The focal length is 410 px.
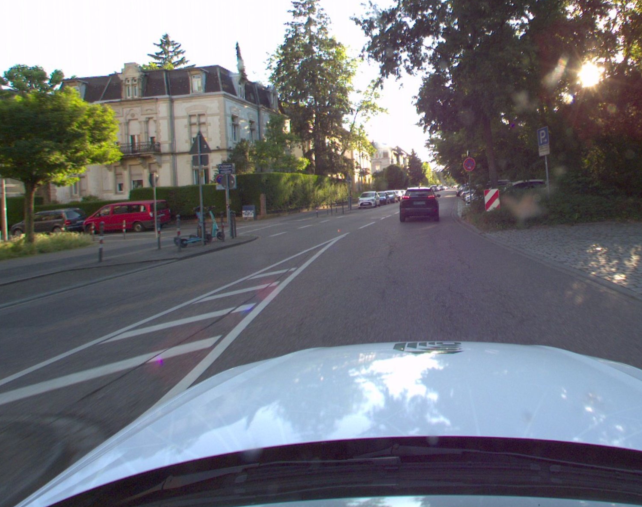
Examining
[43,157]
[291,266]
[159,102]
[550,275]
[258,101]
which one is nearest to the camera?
[550,275]

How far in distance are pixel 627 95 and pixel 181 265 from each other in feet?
45.9

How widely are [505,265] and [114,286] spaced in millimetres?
7407

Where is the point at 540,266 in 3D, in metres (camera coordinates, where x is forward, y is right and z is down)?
(7.21, 4.09, 0.31)

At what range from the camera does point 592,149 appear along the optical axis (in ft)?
43.8

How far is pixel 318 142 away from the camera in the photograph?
4484cm

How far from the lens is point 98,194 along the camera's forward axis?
41213 mm

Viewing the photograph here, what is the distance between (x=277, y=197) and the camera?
3222cm

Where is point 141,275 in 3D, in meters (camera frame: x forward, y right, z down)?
(10.21, -3.63, 0.37)

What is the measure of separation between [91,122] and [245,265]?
1086 cm

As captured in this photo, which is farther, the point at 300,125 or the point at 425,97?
the point at 300,125

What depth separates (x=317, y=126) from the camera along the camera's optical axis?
47.1 metres

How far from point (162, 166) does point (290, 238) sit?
27132mm

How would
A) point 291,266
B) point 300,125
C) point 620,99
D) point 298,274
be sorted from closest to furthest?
point 298,274, point 291,266, point 620,99, point 300,125

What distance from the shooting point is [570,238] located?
983cm

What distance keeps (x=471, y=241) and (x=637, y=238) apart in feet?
13.7

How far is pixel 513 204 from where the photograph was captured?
13431 mm

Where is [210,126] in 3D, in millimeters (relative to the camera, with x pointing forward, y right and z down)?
(37447, -9073, -10757)

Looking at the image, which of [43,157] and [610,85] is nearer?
[610,85]

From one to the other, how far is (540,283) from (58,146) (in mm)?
16334

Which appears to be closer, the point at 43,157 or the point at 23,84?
the point at 43,157

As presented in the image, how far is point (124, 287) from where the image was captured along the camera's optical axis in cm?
893

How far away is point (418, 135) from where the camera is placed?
17182 mm
